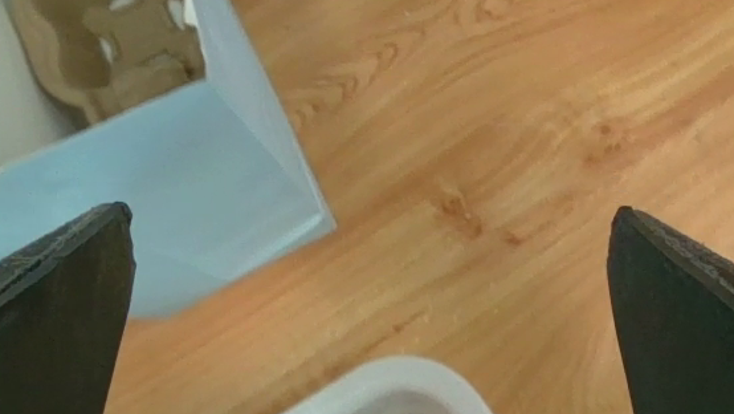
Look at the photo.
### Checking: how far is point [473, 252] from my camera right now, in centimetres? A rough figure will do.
46 cm

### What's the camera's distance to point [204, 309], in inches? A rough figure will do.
19 in

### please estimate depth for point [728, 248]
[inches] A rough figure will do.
18 in

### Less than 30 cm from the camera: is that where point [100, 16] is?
No

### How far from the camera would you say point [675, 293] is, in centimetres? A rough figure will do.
12 cm

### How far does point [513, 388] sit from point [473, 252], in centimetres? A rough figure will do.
7 cm

